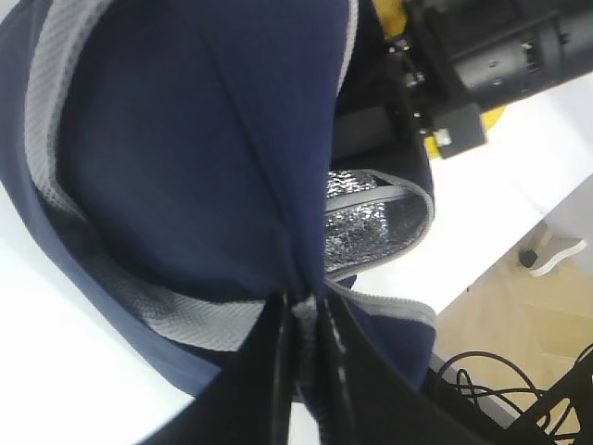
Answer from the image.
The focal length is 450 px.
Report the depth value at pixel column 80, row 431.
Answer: 24.9 centimetres
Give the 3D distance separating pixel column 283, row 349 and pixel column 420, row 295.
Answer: 30.0 centimetres
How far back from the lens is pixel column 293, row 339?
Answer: 9.8 centimetres
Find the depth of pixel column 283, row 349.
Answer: 9.0 centimetres
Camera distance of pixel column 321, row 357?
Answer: 9.6 centimetres
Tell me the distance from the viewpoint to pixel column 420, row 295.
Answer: 36.8 centimetres
